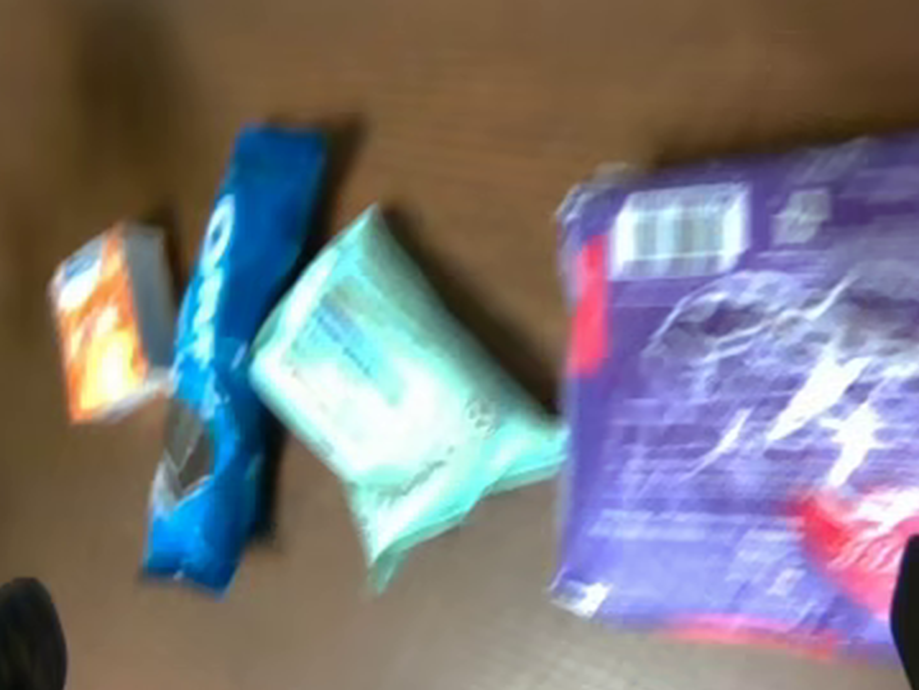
Relative to the pale green packet, is the gripper on the left side? (yes/no)
Answer:
no
Keeping the camera still, which direction would the blue Oreo pack have to move to be centred left-to-right in the image? Answer left or right.
Answer:
right
Would a 90 mm advance of the gripper push its fingertips past the spot where they're even with the blue Oreo pack? (yes/no)
Answer:
no
After the gripper moves 280 mm in its pointing direction, are the fingertips beyond the point level with the pale green packet? (yes/no)
Answer:
yes
